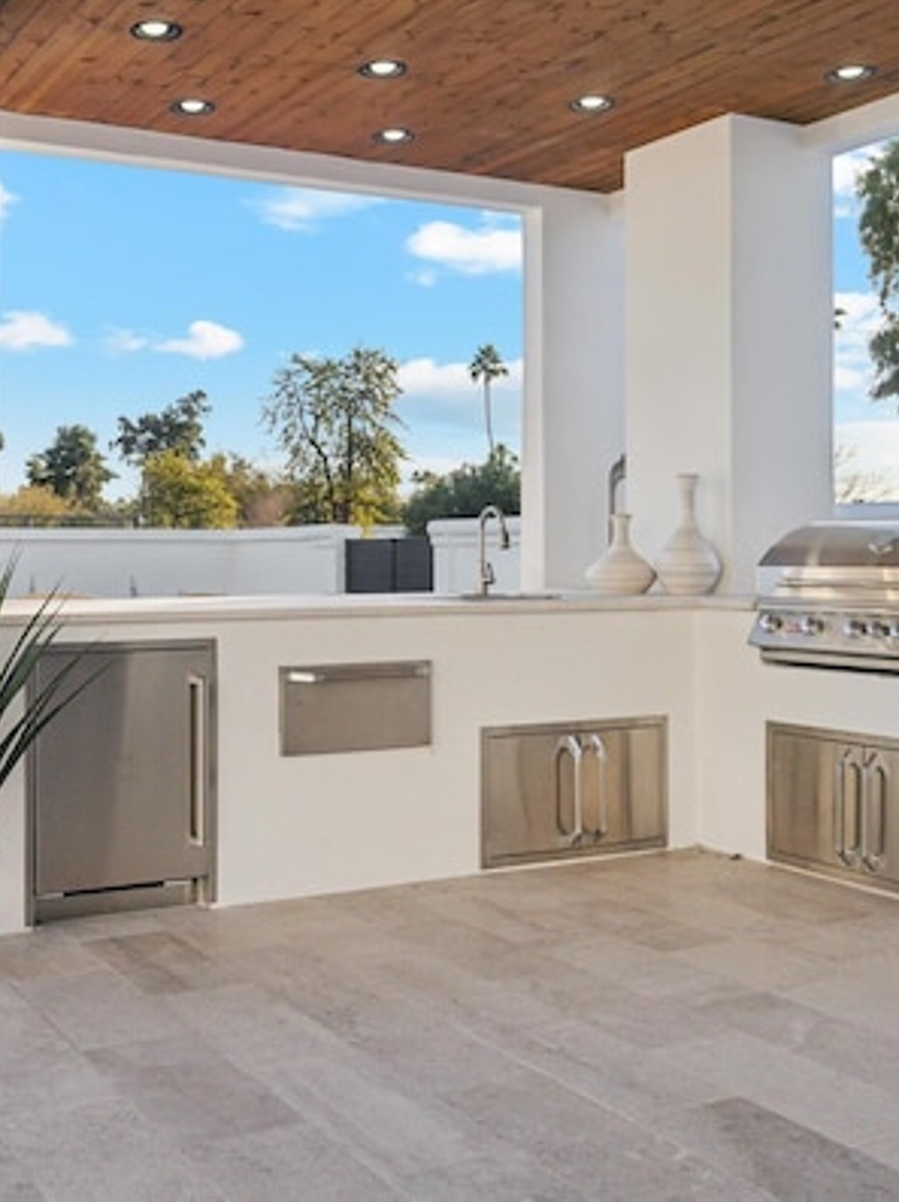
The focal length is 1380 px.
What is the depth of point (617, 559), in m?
5.18
